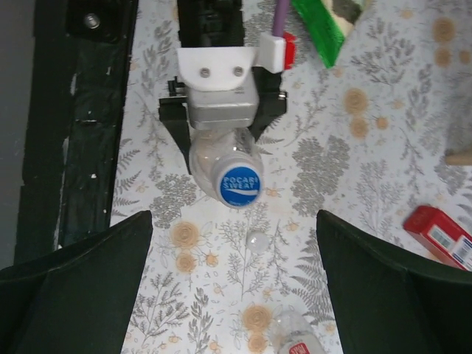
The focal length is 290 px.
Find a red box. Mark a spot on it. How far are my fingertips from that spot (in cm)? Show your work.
Where the fingertips would meet: at (233, 217), depth: about 14.9 cm
Red box: at (431, 228), depth: about 42.2 cm
Forward = object depth - fingertip depth = 42.2 - 14.9 = 27.3 cm
Right of the fingertips: about 28.9 cm
Down from the fingertips: about 5.1 cm
Distance = sqrt(forward^2 + right^2 + down^2) = sqrt(27.3^2 + 28.9^2 + 5.1^2) = 40.1 cm
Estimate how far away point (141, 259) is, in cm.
13.4
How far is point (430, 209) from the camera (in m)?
0.435
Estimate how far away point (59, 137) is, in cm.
40.0
